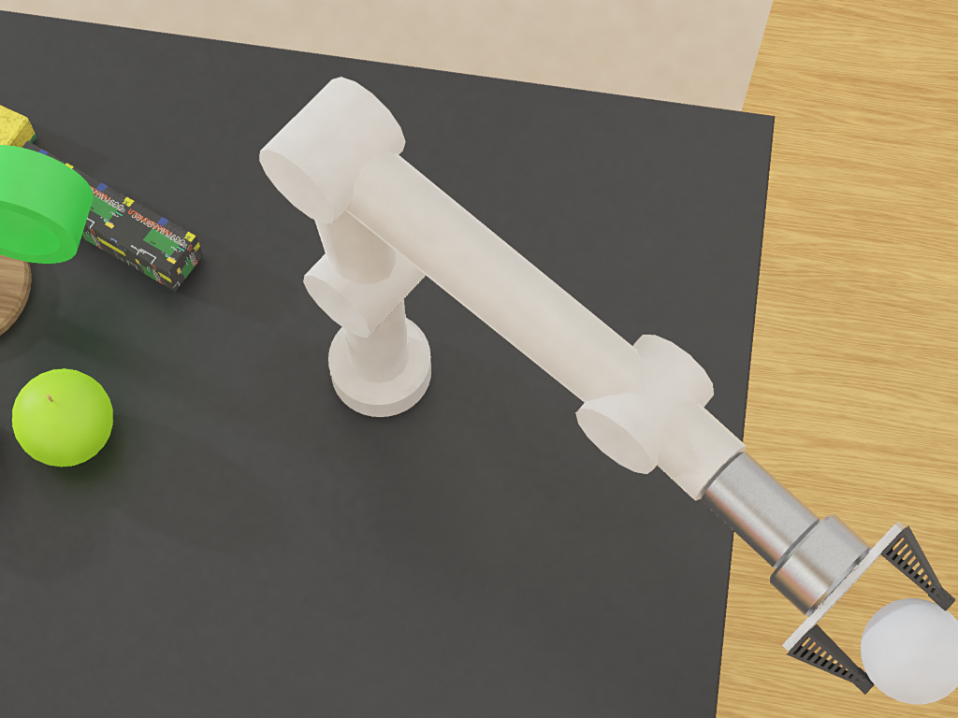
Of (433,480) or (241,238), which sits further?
(241,238)

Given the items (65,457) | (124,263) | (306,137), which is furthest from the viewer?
(124,263)

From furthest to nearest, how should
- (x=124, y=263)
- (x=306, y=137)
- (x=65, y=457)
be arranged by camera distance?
(x=124, y=263) > (x=65, y=457) > (x=306, y=137)

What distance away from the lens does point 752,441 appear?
215.4 centimetres

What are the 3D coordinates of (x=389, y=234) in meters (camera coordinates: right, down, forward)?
(-0.058, -0.081, 1.001)

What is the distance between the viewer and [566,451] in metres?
1.284

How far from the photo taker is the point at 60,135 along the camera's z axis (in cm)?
140.7

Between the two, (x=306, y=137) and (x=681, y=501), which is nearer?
(x=306, y=137)

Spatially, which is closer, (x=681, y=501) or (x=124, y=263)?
(x=681, y=501)

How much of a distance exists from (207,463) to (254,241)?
21.0 centimetres

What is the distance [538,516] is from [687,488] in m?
0.256

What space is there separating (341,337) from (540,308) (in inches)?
12.52

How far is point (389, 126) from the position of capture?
0.990 meters

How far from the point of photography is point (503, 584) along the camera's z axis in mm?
1238

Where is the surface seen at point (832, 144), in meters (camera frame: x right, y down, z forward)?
(0.540, -0.328, 2.349)

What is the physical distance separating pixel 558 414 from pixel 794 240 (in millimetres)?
1087

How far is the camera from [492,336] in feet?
4.352

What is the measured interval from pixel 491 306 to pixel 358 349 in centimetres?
23.2

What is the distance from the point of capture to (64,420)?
3.999 ft

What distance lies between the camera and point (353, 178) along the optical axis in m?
0.981

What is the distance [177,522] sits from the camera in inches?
49.54

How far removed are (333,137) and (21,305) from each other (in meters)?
0.475

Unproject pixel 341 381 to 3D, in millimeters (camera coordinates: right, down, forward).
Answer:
(-113, 19, 1271)
